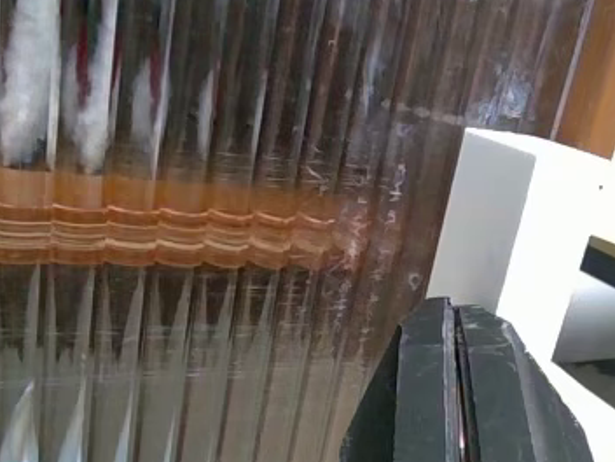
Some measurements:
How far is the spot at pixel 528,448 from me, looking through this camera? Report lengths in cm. Roughly 7.0 centimeters from the viewpoint.
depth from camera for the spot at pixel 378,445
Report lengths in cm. 7.6 centimeters, roughly.
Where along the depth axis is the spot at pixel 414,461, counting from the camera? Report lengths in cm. Close to 7.1 centimeters.
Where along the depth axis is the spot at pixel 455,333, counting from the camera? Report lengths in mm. 98 millimeters, roughly.
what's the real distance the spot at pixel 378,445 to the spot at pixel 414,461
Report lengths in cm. Around 0.6 centimeters.
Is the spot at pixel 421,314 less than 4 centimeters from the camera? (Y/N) N
